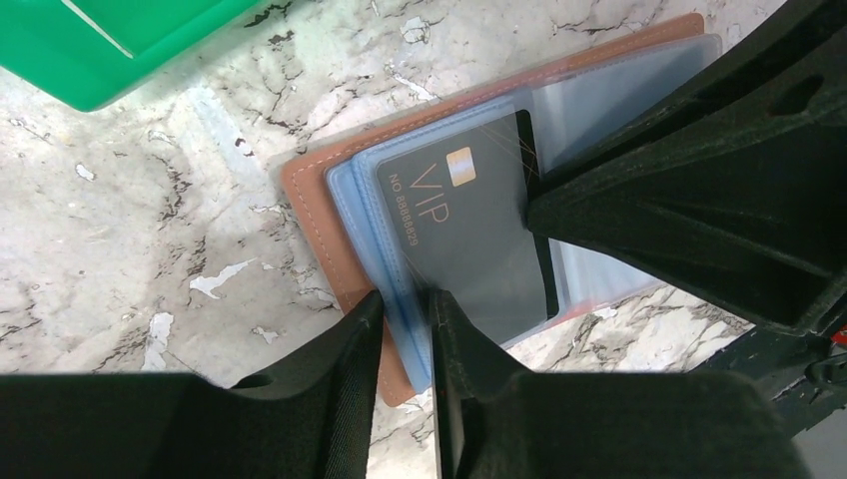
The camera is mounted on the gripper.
Q1. Is the closest approach of the TCP's axis to the black VIP credit card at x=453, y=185 within 5 centimetres?
(A) No (B) Yes
A1. B

Q2. Determine whether the brown card holder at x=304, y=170 is positioned to the right of the gripper in the frame.
(A) Yes (B) No
A2. B

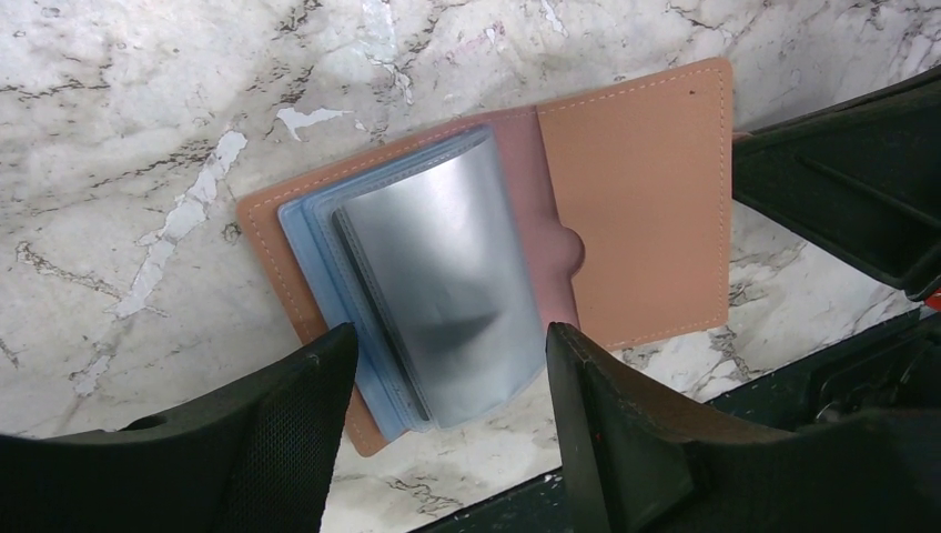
Q3. Determine whether the card holder at x=616, y=152 is positioned to the right of the gripper in the frame.
(A) Yes (B) No
A3. A

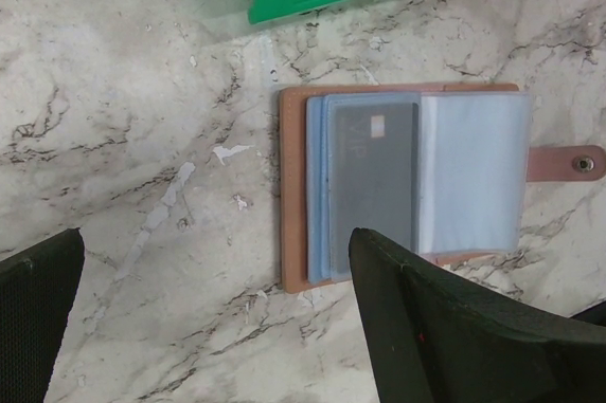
Q4. Determine whether the brown card holder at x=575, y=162 is positioned to the right of the gripper in the frame.
(A) Yes (B) No
A4. A

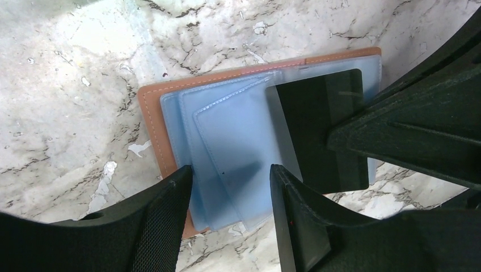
Q5. Determine whether the brown cover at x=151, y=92 is positioned to the right of the gripper in the frame.
(A) Yes (B) No
A5. B

